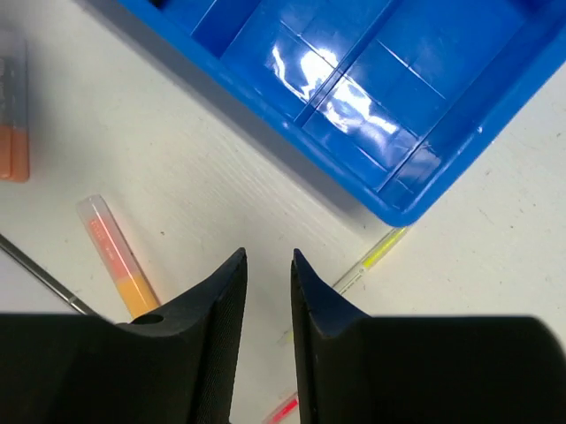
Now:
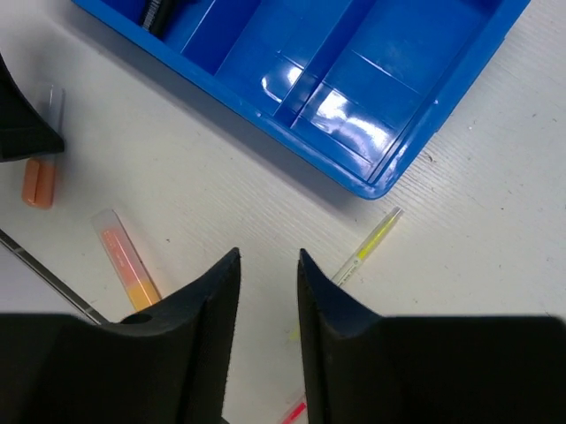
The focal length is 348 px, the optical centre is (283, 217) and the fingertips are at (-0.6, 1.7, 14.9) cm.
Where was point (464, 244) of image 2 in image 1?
[470, 259]
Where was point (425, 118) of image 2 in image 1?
[465, 147]
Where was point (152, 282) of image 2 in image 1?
[144, 276]
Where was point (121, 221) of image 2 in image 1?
[110, 209]
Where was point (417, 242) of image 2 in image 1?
[424, 254]
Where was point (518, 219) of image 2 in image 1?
[525, 238]
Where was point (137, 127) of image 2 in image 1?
[130, 105]
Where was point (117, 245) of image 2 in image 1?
[106, 236]
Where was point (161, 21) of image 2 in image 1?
out of view
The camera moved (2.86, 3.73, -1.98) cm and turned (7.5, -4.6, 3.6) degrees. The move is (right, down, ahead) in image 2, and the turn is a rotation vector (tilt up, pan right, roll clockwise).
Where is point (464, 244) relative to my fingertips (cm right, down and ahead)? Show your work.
In image 1: (470, 259)
Lens distortion: small
Corrected for the turn = (470, 259) rotated by (-7.5, 4.6, -3.6) degrees = (517, 296)
Parallax in x = 517 - 464 = 53 px
Pixels from centre = 517 - 283 = 234 px
Depth = (focal length * move right - pixels from centre * move ahead) / parallax = (348 * 2.86 - 234 * (-1.98)) / 53 = (995.28 - (-463.32)) / 53 = 1458.6 / 53 = 27.5 cm
Right of the camera ~ 14.5 cm
Down from the camera ~ 2.2 cm
From the fingertips = (right, down, depth) - fingertips = (14.5, 2.2, 27.5) - (-0.6, 1.7, 14.9) = (15.1, 0.5, 12.6) cm
Between the fingers? no
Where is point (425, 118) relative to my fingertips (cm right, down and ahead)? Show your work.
In image 1: (465, 147)
Lens distortion: small
Corrected for the turn = (465, 147) rotated by (-7.5, 4.6, -3.6) degrees = (495, 179)
Parallax in x = 495 - 425 = 70 px
Pixels from centre = 495 - 283 = 212 px
Depth = (focal length * move right - pixels from centre * move ahead) / parallax = (348 * 2.86 - 212 * (-1.98)) / 70 = (995.28 - (-419.76)) / 70 = 1415.04 / 70 = 20.2 cm
Right of the camera = (x - centre x) * depth / focal length = (425 - 283) * 20.2 / 348 = 8.2 cm
Down from the camera = (y - centre y) * depth / focal length = (118 - 217) * 20.2 / 348 = -5.7 cm
From the fingertips = (right, down, depth) - fingertips = (8.2, -5.7, 20.2) - (-0.6, 1.7, 14.9) = (8.8, -7.4, 5.3) cm
Between the fingers? no
